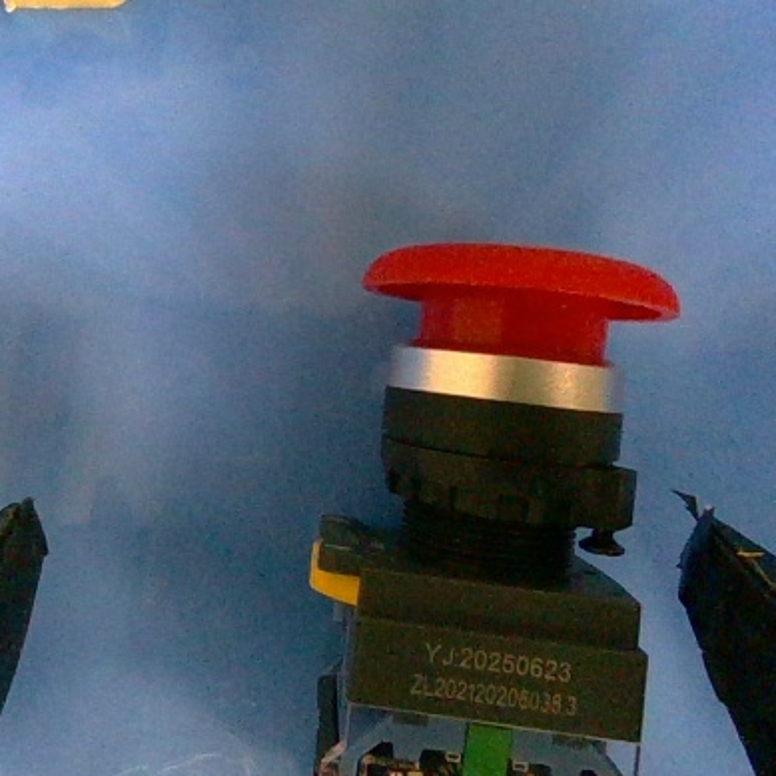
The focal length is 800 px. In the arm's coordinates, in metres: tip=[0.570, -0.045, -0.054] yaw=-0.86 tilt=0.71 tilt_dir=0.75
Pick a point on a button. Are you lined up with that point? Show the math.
Button: pixel (499, 449)
Spot straight below the gripper: (350, 510)
Offset right in the image ≈ 0.016 m
Offset up in the image ≈ 0.008 m
Image right, in the arm's axes = (cos(yaw), sin(yaw)) = (cos(-0.86), sin(-0.86)) = (0.652, -0.758)
Image up, in the arm's axes = (-sin(yaw), cos(yaw)) = (0.758, 0.652)
Move = offset right × image right + offset up × image up = 0.016 × (0.652, -0.758) + 0.008 × (0.758, 0.652) = (0.016, -0.007) m
New position = tip + move = (0.570, -0.045) + (0.016, -0.007) = (0.586, -0.052) m
Distance to move = √(0.016² + (-0.007)²) = 0.017 m
Lined up (within 0.02 m)? 0.017 < 0.02, so yes
